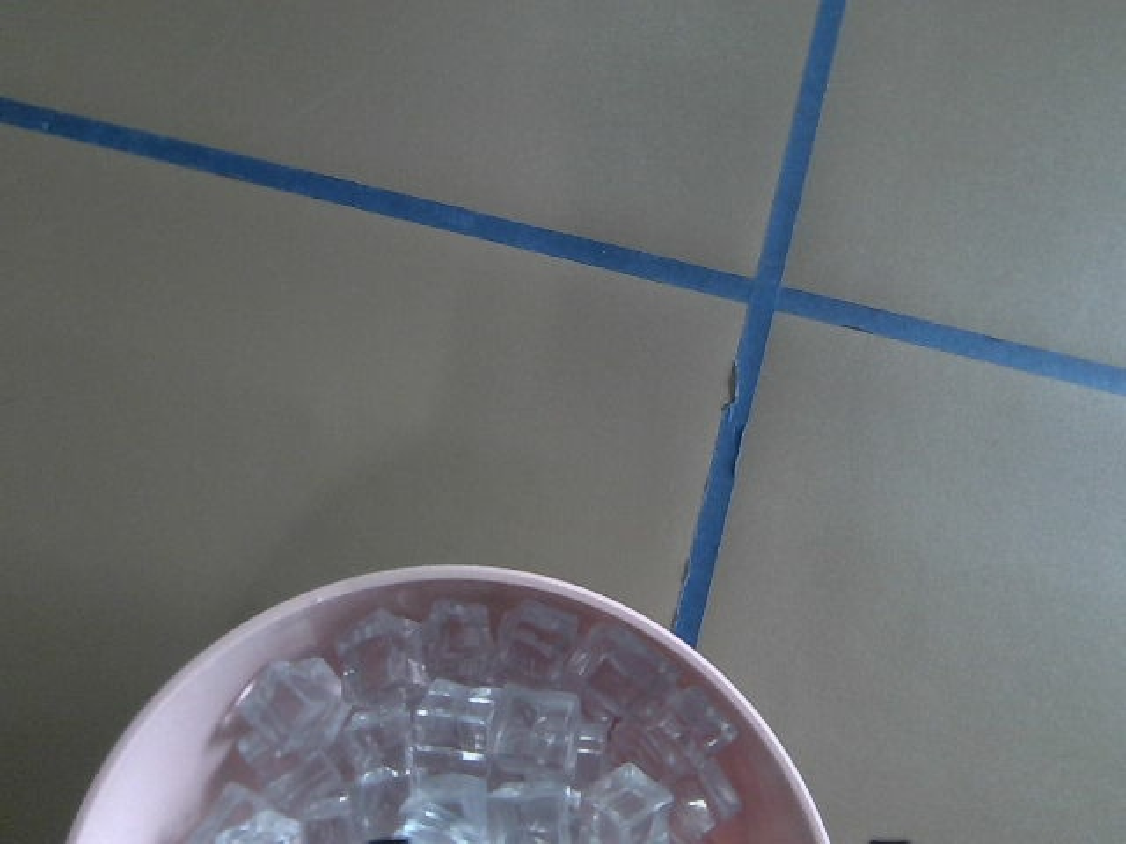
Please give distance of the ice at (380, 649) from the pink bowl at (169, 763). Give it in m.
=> 0.065
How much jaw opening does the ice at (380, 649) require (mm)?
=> 24
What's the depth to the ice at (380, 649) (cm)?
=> 25.4
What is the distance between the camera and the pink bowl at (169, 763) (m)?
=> 0.229
